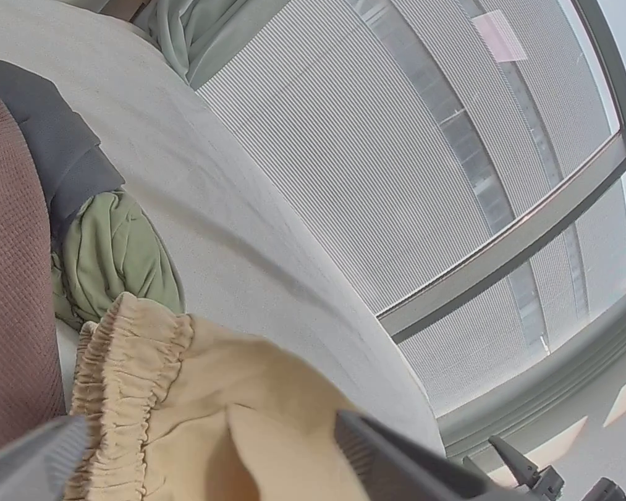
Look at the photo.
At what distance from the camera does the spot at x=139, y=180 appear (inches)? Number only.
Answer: 11.7
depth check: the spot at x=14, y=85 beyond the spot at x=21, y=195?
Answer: Yes.
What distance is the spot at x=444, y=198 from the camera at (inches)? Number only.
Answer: 53.6
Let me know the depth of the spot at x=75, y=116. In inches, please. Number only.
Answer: 7.1
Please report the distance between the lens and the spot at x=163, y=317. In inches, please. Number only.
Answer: 4.9
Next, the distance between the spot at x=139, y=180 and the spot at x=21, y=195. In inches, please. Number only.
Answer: 8.0
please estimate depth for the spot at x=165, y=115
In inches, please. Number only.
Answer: 20.1
